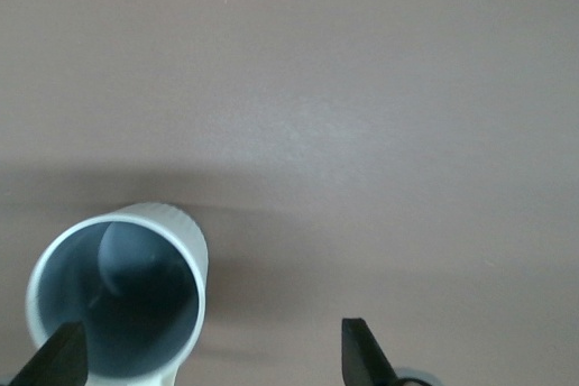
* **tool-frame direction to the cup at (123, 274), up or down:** down
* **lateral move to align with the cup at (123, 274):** left 6.8 cm
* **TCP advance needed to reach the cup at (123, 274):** 12.8 cm
